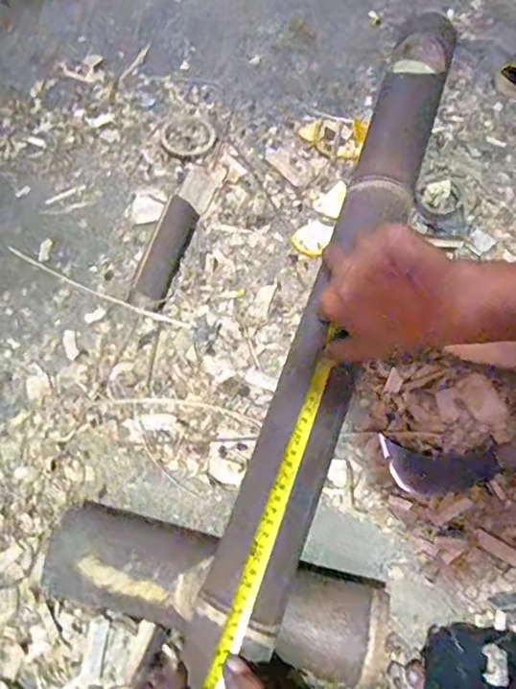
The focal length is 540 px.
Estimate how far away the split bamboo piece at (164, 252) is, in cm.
65.2
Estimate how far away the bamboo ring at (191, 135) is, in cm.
74.3
